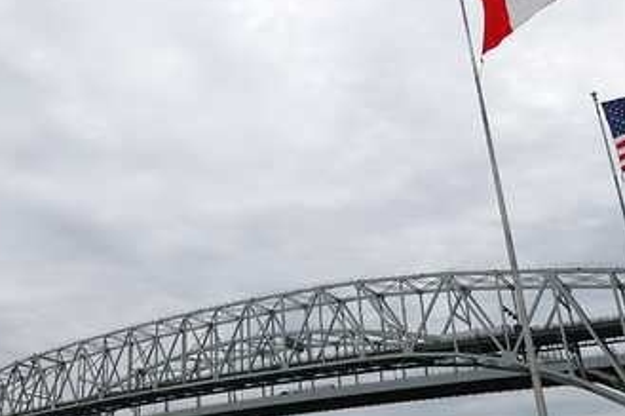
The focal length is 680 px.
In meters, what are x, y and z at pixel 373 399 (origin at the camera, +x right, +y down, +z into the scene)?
(5.39, 18.16, 65.00)

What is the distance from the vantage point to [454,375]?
200ft

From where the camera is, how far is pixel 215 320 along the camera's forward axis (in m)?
74.2

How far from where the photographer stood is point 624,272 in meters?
55.8

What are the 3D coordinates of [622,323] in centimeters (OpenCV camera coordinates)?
(2183, 851, 5302)

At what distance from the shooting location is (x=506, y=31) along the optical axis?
57.7ft

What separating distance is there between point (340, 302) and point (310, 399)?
9611 mm

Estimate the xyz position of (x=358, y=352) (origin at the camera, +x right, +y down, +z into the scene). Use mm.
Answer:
(3877, 13393, 63513)

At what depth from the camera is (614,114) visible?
70.9ft

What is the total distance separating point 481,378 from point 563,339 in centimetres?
772

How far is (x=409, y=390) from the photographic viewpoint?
61325 millimetres

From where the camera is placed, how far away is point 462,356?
58.1 metres

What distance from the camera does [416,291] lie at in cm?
6310

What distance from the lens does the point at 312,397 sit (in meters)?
64.3
